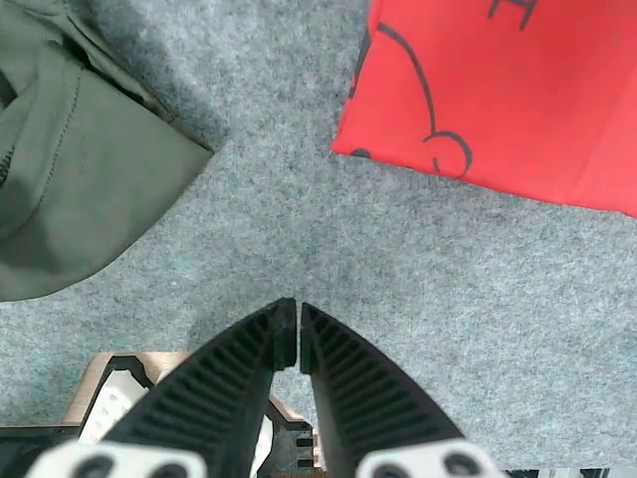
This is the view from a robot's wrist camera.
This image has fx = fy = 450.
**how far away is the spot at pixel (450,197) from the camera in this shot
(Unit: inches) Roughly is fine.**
About 9 inches.

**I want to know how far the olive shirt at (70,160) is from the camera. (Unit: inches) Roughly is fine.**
About 8 inches.

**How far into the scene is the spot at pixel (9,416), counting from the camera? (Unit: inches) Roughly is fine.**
About 11 inches.

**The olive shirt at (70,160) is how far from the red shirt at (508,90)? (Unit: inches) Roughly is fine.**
About 8 inches.

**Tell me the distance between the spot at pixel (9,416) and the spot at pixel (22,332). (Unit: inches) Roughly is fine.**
About 3 inches.

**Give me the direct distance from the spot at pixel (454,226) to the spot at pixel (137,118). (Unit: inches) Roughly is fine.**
About 6 inches.

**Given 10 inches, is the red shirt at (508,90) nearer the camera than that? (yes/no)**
Yes.

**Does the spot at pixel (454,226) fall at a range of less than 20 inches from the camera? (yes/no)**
Yes.

